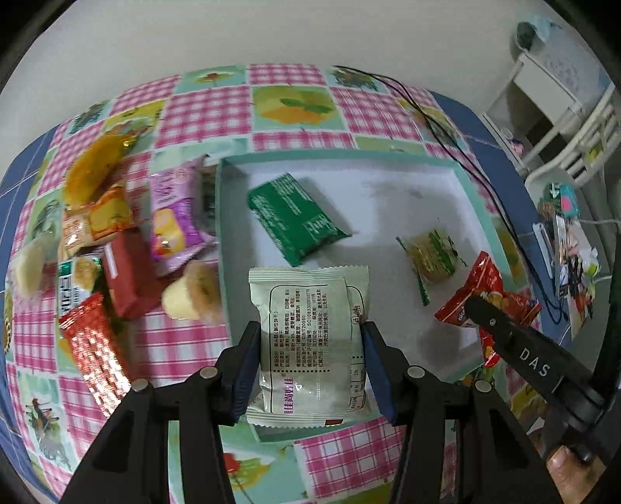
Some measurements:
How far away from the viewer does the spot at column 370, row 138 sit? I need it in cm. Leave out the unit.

27.2

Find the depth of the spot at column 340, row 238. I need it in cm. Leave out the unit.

19.5

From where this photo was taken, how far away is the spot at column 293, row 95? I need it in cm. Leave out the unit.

27.7

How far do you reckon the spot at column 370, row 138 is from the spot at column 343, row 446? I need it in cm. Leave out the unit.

33.9

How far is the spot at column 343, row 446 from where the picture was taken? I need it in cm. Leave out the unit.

15.1

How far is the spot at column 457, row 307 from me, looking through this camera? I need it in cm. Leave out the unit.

16.6

